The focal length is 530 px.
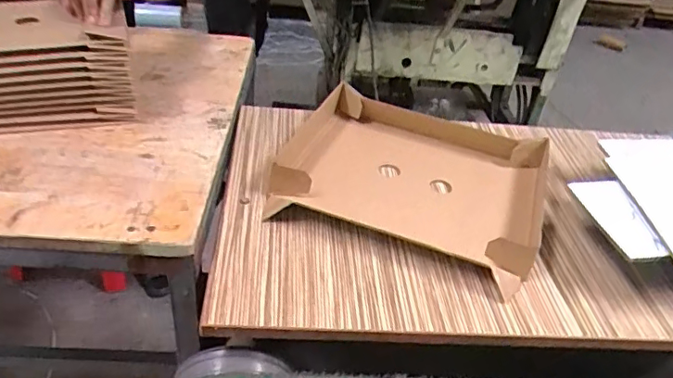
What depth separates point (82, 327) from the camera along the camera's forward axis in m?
1.391

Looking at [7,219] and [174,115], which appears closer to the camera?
[7,219]

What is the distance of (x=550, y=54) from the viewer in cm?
168.9

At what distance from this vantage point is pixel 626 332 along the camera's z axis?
1.815 ft

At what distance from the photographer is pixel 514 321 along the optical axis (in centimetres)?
54.3

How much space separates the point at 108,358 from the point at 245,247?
704mm

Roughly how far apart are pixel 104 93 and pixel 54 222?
21.3 cm

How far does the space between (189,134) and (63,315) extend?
0.945 m

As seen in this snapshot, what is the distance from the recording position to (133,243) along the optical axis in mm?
521

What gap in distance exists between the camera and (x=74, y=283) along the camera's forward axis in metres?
1.424

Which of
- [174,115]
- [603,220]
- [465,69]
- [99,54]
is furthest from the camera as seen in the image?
[465,69]

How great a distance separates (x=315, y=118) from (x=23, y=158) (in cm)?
36.7

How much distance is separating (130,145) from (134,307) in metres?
0.900

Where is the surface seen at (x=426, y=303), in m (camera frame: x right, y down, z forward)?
(0.092, 0.116, 0.543)

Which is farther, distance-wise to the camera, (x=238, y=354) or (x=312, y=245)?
(x=312, y=245)

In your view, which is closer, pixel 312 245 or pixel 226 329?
pixel 226 329

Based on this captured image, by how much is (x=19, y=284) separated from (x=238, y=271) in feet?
3.698

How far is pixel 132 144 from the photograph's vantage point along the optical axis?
65.5 cm

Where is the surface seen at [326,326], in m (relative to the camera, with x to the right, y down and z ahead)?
(-0.009, 0.130, 0.506)

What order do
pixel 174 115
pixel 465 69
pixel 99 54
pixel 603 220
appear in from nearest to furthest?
1. pixel 603 220
2. pixel 99 54
3. pixel 174 115
4. pixel 465 69

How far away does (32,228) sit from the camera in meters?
0.522

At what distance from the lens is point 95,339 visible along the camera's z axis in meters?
1.391

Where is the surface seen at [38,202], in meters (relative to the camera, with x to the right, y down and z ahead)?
(-0.309, 0.014, 0.554)
